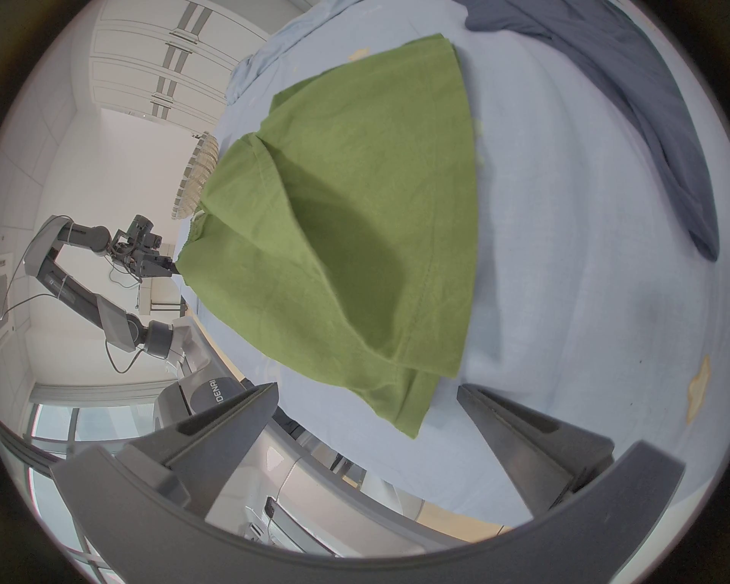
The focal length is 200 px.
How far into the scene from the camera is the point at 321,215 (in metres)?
0.138

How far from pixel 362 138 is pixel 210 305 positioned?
21.6 centimetres

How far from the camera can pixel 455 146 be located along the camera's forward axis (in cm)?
8.7

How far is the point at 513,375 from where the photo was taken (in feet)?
0.235

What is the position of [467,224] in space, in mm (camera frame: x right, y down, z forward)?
(50, -33, 86)

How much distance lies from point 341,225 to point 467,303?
0.091m

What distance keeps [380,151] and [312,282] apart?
10.1 centimetres

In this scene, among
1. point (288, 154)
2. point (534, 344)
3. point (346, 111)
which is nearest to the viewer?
point (534, 344)

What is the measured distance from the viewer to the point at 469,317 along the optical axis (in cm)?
8.2

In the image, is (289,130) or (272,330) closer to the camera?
(272,330)

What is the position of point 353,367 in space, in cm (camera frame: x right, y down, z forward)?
(-0.7, 4.3, 10.9)

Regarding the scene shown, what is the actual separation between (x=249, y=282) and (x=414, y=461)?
185 millimetres

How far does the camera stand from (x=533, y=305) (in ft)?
0.229

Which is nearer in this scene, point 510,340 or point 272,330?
point 510,340

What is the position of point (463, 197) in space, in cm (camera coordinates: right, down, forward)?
(4.9, -4.7, 8.5)

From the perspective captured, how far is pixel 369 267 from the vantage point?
113 millimetres

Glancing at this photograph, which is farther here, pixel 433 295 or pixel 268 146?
pixel 268 146

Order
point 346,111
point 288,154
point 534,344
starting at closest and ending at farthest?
1. point 534,344
2. point 346,111
3. point 288,154

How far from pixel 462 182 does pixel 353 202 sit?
0.068 meters

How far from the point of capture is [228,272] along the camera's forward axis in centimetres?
17.7

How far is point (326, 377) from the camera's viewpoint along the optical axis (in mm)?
115

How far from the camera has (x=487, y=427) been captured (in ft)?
0.202

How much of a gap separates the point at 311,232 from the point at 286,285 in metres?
0.045
